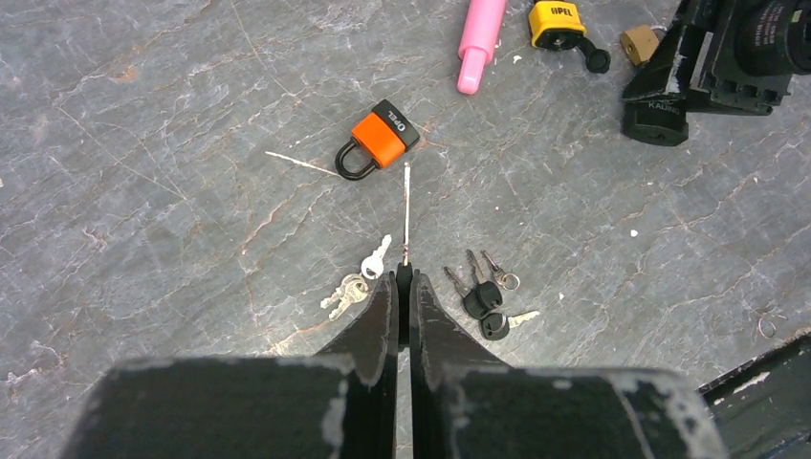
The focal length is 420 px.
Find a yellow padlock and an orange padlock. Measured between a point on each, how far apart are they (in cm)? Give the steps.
Yellow padlock: at (637, 38), depth ≈ 41.8 cm
Orange padlock: at (383, 134), depth ≈ 34.7 cm
Difference across the image ≈ 27.8 cm
Depth difference = 41.8 - 34.7 = 7.1 cm
Straight-line distance = √(difference across the image² + depth difference²) = √(27.8² + 7.1²) = 28.7 cm
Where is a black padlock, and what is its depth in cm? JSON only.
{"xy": [654, 119], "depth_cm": 38.6}
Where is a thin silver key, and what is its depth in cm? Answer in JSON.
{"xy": [463, 291], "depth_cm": 35.4}
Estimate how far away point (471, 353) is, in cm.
7.9
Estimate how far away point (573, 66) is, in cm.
41.5
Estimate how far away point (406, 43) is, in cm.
39.1
